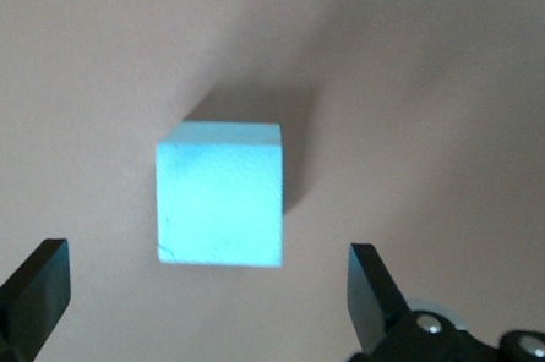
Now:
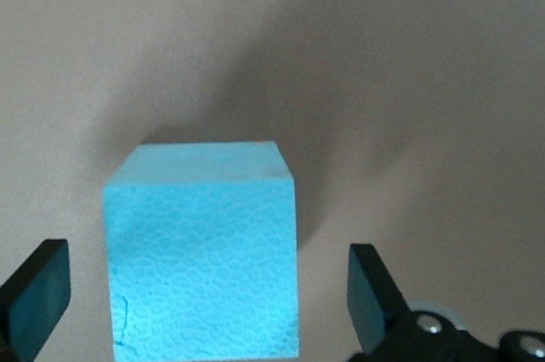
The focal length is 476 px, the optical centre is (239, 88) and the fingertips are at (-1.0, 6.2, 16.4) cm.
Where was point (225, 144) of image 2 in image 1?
[243, 123]
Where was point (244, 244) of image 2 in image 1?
[247, 187]
